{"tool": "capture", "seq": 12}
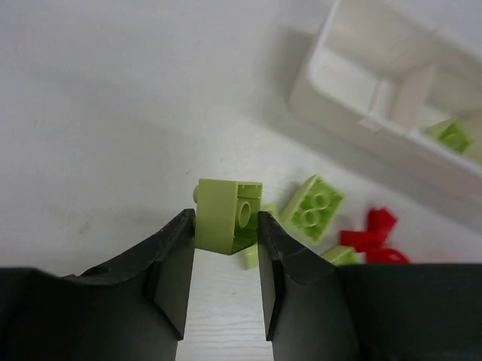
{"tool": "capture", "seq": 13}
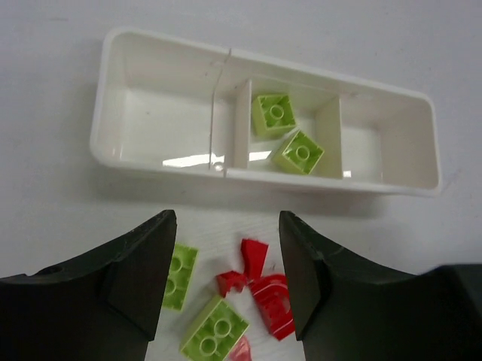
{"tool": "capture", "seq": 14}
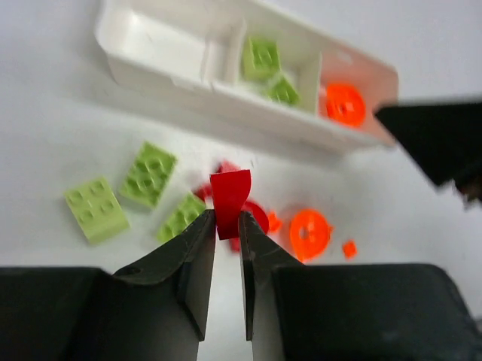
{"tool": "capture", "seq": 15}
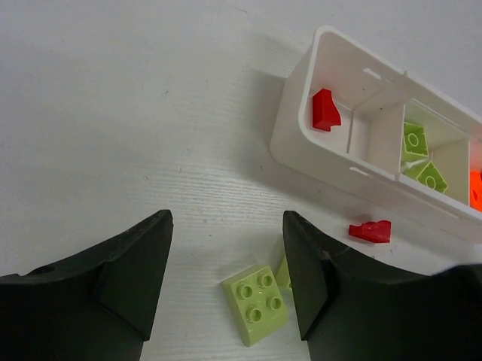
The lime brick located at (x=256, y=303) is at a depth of 19.3 centimeters.
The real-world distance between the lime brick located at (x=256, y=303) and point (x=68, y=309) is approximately 15.0 centimeters.
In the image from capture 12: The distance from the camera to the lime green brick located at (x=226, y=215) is 13.4 centimeters.
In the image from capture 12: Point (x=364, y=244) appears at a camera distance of 24.4 centimeters.
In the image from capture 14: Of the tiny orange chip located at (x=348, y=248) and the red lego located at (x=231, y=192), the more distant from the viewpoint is the tiny orange chip.
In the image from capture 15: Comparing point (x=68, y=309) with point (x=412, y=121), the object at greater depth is point (x=412, y=121).
